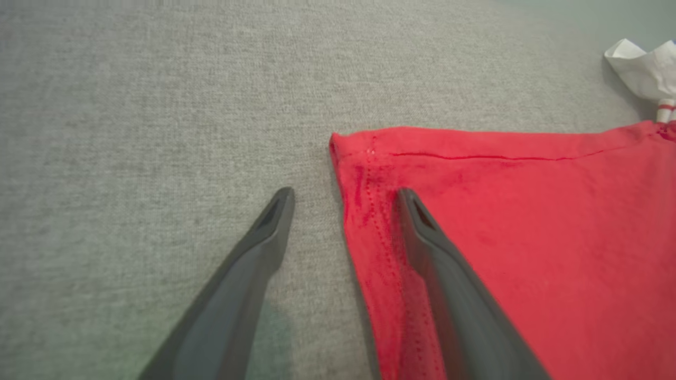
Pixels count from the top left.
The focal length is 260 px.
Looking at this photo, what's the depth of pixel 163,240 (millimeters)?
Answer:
About 76 mm
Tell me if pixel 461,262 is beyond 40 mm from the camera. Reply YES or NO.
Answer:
YES
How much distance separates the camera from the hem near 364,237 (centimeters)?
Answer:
About 9.1 cm
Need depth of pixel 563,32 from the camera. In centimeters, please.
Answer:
About 22.2 cm
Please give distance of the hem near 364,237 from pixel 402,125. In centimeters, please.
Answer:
About 5.6 cm
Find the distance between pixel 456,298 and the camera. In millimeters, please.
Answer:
About 65 mm
